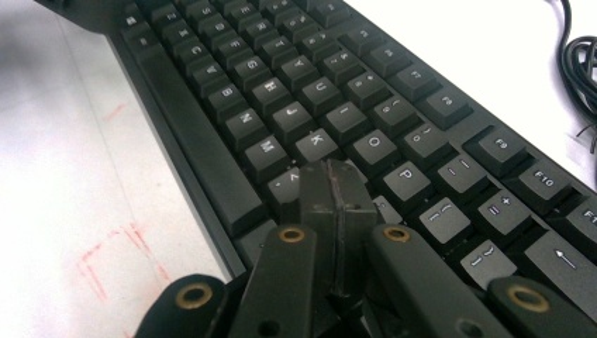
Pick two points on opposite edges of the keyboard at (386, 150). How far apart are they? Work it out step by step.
True span ≈ 17.7 cm
Edges: (152, 122), (566, 172)
Span in the image = √((566 − 152)² + (172 − 122)²) = 417 px
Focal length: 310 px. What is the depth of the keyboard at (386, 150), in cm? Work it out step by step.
Distance from the camera = focal length × true span ÷ span in the image = 310 × 17.7 ÷ 417 = 13.2 cm
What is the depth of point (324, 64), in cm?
15.0
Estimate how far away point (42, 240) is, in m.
0.134
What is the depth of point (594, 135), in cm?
14.7
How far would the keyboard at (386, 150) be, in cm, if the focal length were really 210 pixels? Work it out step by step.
Distance from the camera = focal length × true span ÷ span in the image = 210 × 17.7 ÷ 417 = 8.9 cm
